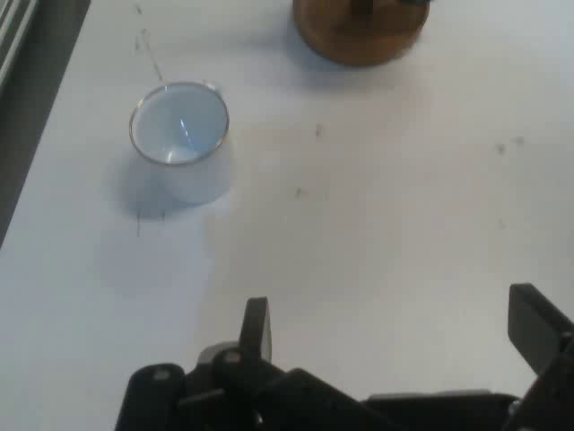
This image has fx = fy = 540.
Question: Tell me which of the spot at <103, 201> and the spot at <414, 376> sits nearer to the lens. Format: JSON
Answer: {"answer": "spot at <414, 376>"}

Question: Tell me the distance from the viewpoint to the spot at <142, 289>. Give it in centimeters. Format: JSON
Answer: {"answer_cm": 48.7}

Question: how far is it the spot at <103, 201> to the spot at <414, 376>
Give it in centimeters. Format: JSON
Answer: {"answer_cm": 32.6}

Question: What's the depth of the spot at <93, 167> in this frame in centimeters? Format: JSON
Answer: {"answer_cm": 54.2}

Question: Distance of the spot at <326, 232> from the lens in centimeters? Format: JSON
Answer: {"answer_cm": 50.2}

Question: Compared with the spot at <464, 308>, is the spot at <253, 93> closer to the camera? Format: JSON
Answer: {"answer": false}

